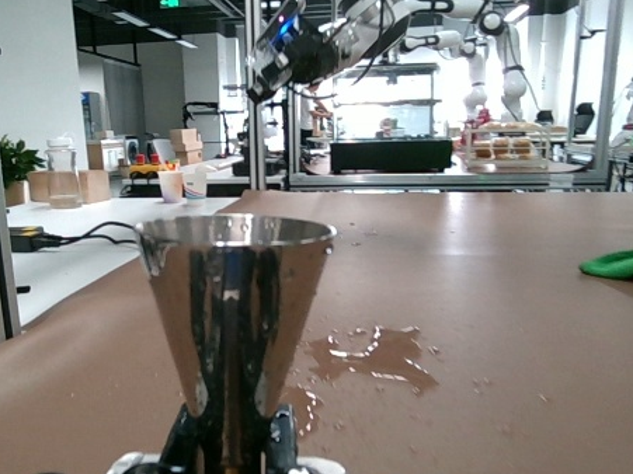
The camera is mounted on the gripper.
Can you tell how far pixel (201, 253) is from the camera?

Maybe 102 millimeters.

Can you tell how far pixel (497, 431) is from the camera?

Maybe 363 millimeters.

Can you tell how far pixel (445, 442) is from the camera?

Maybe 348 millimeters.

Can you tell how far pixel (194, 327) is from the camera?

Maybe 109 millimeters.

Can you tell how far pixel (334, 222) is from the camera?

Maybe 1146 millimeters.

Can you tell how far pixel (608, 471) is from the camera?

Maybe 322 millimeters.

